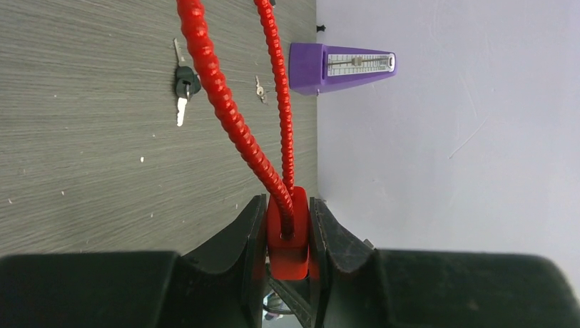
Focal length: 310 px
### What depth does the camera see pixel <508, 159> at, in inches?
26.0

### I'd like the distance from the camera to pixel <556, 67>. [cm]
60.4

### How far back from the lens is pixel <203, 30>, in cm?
7.0

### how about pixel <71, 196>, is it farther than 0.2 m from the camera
Yes.

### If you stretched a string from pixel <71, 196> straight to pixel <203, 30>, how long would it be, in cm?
25.7

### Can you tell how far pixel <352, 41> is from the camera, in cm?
75.1

